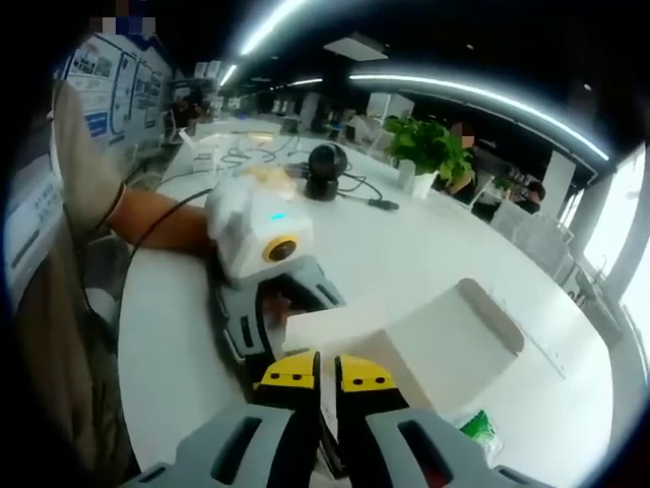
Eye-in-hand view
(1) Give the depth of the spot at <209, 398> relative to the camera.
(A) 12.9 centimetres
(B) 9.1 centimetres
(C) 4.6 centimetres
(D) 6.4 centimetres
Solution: A
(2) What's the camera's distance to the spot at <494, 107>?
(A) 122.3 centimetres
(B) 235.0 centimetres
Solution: B
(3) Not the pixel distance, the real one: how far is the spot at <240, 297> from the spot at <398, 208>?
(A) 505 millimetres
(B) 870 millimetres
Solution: A
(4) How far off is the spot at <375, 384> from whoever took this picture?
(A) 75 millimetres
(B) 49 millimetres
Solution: A
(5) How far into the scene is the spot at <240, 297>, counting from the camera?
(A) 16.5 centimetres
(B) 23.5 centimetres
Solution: A
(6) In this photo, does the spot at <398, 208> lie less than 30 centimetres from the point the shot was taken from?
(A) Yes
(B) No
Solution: B
